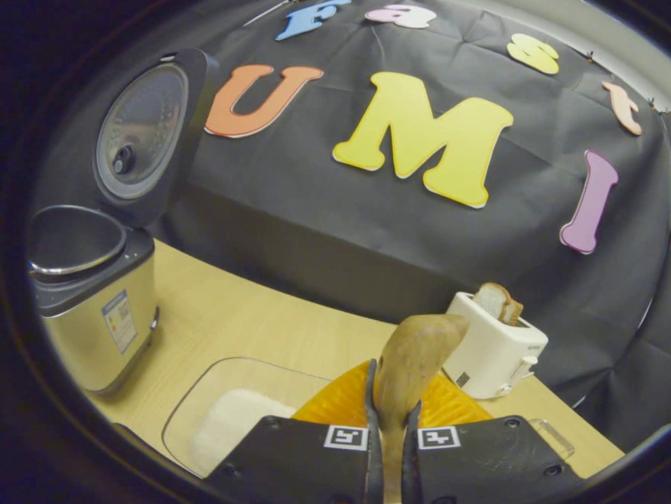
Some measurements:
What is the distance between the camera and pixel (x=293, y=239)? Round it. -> 0.56 meters.
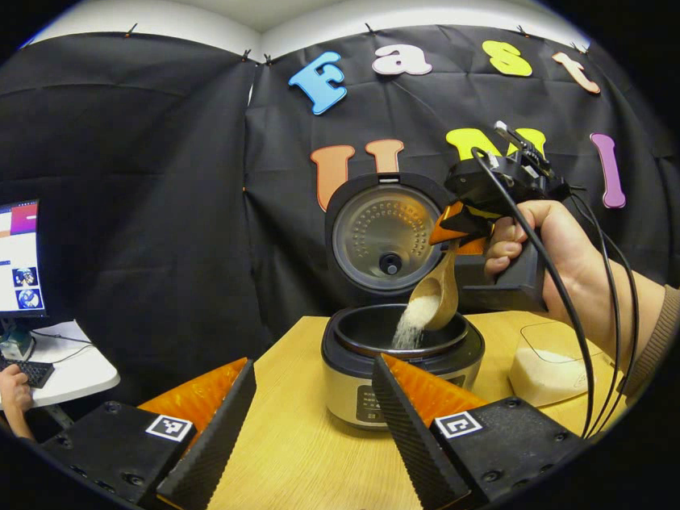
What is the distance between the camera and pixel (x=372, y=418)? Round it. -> 0.25 meters.
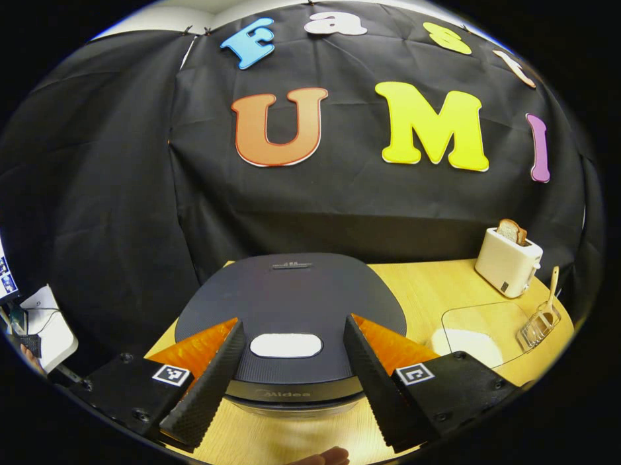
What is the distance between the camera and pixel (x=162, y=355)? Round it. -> 0.07 meters.
